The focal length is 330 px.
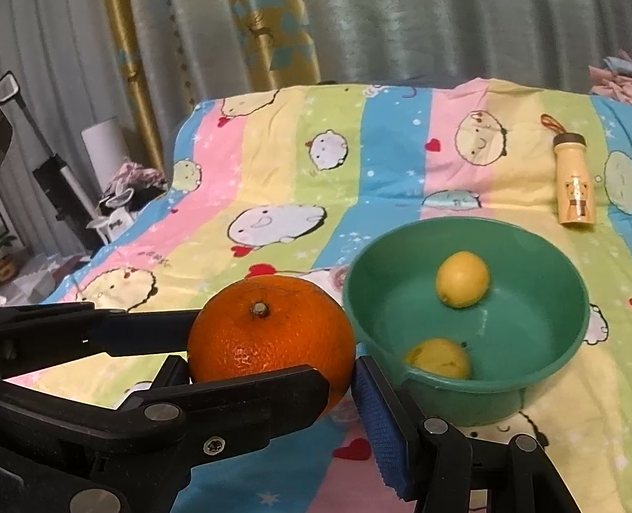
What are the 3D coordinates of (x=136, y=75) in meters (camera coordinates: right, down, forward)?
(-0.642, -0.700, 0.974)

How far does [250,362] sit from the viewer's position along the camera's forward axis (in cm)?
9.6

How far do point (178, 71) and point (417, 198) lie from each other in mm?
947

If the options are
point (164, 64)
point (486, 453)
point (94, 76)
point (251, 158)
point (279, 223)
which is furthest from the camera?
point (94, 76)

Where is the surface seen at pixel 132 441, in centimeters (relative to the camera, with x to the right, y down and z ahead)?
(-3.0, 3.1, 4.2)

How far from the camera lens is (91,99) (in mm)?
1086

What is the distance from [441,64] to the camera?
2.590 feet

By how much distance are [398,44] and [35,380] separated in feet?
3.685

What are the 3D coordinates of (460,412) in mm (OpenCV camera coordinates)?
(99, 100, 186)

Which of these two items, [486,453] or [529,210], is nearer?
[486,453]

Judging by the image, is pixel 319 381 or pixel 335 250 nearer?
pixel 319 381

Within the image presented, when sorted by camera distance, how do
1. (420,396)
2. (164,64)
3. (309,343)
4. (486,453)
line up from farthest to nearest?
(164,64)
(420,396)
(309,343)
(486,453)

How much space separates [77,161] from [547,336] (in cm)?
179.1

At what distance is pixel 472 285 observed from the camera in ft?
0.957

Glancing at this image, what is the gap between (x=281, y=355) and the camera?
0.097 m

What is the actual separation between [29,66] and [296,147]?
1.638 meters

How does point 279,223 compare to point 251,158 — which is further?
point 251,158

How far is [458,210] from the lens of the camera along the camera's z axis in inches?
19.47

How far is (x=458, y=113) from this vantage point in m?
0.489

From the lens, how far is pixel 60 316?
0.096m

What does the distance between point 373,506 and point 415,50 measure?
1023 millimetres

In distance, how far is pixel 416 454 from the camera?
0.219 feet

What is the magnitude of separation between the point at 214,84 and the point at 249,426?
1.171m
